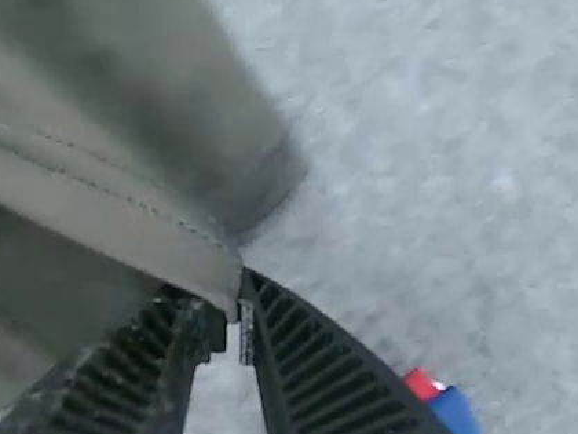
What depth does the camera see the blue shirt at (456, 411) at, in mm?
about 278 mm

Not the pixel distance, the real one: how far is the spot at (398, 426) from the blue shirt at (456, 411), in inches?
about 8.0 in

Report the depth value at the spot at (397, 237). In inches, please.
about 12.1 in

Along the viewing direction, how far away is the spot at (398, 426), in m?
about 0.092 m

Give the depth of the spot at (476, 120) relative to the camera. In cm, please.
about 31.8 cm

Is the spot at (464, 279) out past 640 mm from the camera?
no

